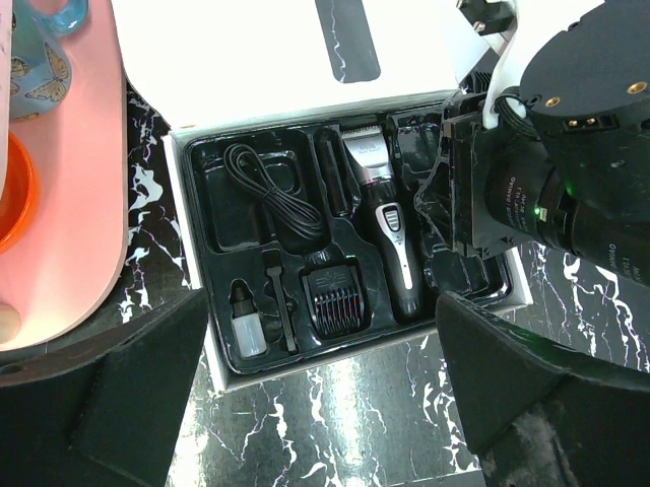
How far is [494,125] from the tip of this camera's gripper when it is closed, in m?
0.139

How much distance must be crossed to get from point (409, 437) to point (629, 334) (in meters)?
0.267

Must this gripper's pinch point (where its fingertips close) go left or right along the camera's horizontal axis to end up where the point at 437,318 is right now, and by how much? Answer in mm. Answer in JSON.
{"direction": "right", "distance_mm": 43}

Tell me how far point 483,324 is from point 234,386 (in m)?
0.230

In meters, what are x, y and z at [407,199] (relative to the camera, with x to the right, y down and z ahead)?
(0.072, -0.042, 0.351)

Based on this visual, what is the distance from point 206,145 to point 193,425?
9.38 inches

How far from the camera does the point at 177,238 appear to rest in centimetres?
36.0

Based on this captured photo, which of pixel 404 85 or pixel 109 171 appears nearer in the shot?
pixel 109 171

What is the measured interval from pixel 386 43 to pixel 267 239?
209 mm

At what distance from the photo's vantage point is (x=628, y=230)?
157mm

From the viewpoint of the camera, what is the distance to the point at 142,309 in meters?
0.345

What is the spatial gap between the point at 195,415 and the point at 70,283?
0.150 metres

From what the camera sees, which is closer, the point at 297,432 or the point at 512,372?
the point at 512,372

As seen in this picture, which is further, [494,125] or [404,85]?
[404,85]

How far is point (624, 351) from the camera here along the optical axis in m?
0.416

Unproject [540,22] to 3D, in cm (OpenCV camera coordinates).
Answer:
(9.9, -10.4, 18.1)

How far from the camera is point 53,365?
75mm

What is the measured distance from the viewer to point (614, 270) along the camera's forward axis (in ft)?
0.564

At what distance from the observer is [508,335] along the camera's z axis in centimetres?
9.7

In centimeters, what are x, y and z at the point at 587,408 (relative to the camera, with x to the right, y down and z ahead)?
(4.3, 2.6, 6.4)

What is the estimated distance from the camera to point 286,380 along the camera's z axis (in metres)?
0.356

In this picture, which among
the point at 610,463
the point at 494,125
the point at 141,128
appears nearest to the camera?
the point at 610,463

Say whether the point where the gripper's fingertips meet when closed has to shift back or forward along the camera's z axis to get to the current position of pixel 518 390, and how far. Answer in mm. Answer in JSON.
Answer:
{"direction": "back", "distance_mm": 63}

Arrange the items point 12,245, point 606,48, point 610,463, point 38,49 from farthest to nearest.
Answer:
point 12,245 → point 38,49 → point 606,48 → point 610,463

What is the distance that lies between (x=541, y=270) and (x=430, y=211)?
18.6 cm

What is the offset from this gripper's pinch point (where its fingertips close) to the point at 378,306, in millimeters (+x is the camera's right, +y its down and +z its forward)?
(45, 30, 179)

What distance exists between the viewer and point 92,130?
33.4 cm
